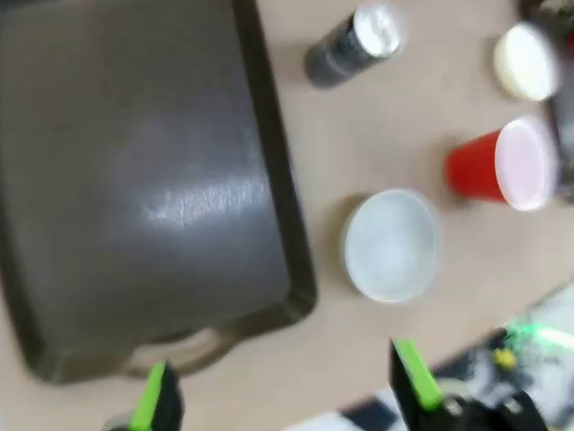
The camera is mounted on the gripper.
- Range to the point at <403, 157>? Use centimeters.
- roughly 43.4cm
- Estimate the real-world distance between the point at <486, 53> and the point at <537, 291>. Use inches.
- roughly 14.7in
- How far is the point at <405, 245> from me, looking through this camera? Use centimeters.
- roughly 43.4cm
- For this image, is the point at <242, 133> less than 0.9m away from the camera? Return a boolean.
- true
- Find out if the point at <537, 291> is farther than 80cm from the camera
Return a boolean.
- false
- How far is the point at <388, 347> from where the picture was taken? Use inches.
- roughly 16.9in
